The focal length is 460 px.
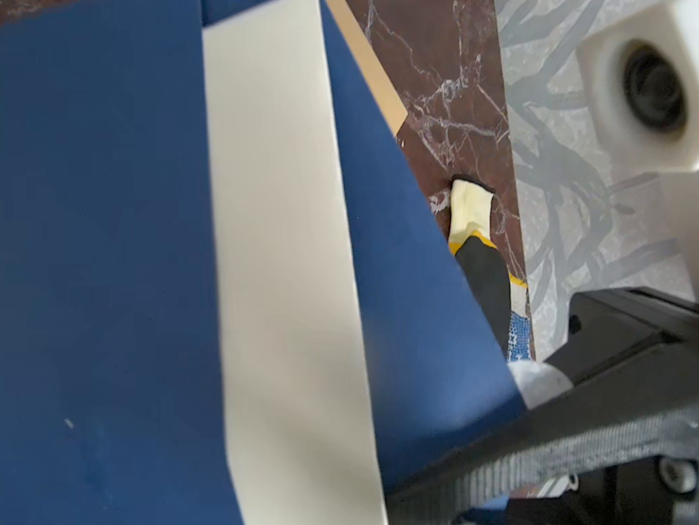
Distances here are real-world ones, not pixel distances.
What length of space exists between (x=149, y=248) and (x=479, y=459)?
0.09m

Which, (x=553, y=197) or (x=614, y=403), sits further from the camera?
(x=553, y=197)

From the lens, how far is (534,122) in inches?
26.55

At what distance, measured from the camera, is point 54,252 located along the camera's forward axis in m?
0.11

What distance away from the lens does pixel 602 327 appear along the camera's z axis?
12.1 centimetres

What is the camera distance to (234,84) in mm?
101

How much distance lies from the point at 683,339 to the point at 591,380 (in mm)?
24

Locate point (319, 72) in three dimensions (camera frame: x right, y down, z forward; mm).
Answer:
(-6, -36, 98)

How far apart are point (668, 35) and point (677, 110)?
1.6 centimetres

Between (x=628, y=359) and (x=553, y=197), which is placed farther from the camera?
(x=553, y=197)

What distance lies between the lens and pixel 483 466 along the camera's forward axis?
9.6cm

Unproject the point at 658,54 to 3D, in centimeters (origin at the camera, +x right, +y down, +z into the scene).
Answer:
(5.9, -3.6, 8.7)

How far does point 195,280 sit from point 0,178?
0.05 metres

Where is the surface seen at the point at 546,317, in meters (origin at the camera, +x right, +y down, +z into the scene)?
(0.308, 0.083, 0.694)

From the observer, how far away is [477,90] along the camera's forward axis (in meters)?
0.55

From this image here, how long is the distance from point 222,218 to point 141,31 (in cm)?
4.1

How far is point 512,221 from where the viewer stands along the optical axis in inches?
23.77

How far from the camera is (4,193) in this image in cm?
10.9

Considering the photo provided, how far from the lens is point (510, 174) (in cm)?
60.5

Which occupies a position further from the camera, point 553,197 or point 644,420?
point 553,197

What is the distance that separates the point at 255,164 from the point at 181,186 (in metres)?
0.02
